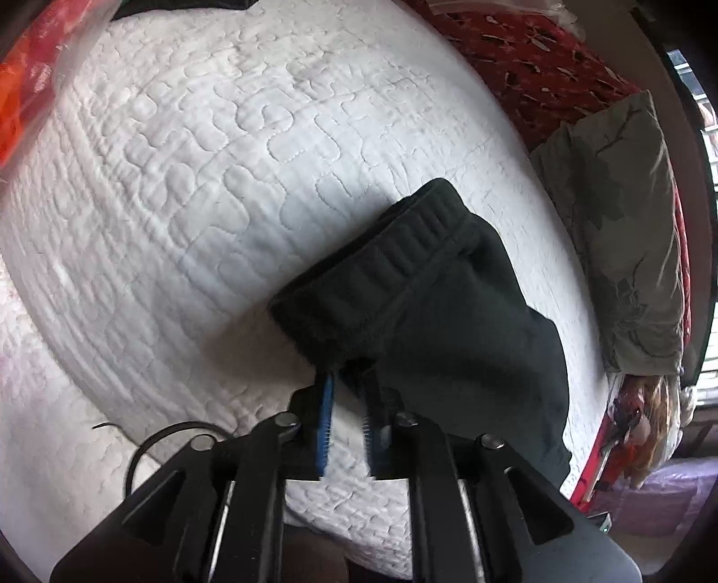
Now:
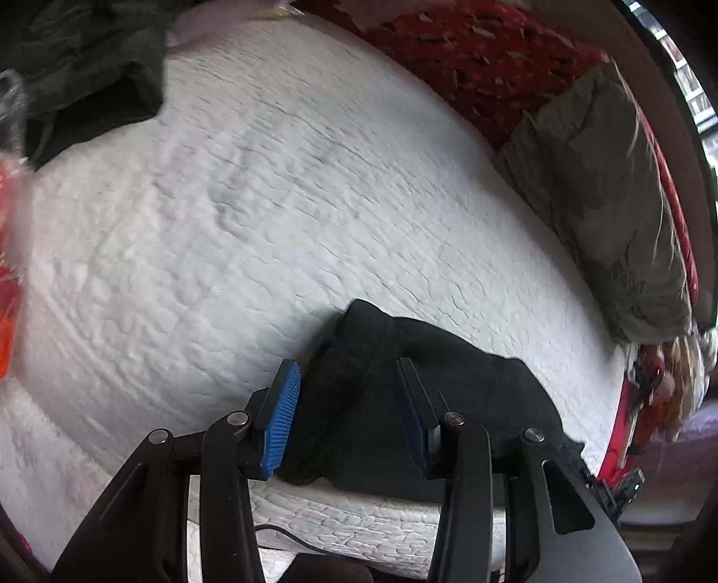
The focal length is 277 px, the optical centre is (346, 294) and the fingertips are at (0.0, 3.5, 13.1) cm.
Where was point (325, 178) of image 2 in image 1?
[396, 95]
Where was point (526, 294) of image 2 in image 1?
[548, 273]
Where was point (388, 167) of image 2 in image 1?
[448, 112]
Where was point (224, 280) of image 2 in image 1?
[295, 122]
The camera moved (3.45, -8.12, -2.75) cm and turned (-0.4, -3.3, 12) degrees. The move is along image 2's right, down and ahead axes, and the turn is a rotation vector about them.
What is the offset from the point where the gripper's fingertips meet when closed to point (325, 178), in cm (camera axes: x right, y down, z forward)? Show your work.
Same point in image 1: (396, 95)
Lens distortion: too large to triangulate
Estimated depth ≈ 21.1 cm
Right of the camera ≈ -1.7 cm
Down from the camera ≈ -9.5 cm
From the fingertips = (right, down, depth) - fingertips = (-1.7, -9.5, 21.1) - (0.0, 3.5, 13.1) = (-1.7, -13.0, 8.0) cm
Would the fingertips close on that exact spot? no
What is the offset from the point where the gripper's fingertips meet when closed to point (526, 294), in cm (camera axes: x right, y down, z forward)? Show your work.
Same point in image 1: (548, 273)
Lens distortion: too large to triangulate
Estimated depth ≈ 28.4 cm
Right of the camera ≈ 21.8 cm
Down from the camera ≈ 0.0 cm
From the fingertips = (right, down, depth) - fingertips = (21.8, 0.0, 28.4) - (0.0, 3.5, 13.1) = (21.8, -3.5, 15.3) cm
Would the fingertips close on that exact spot? no
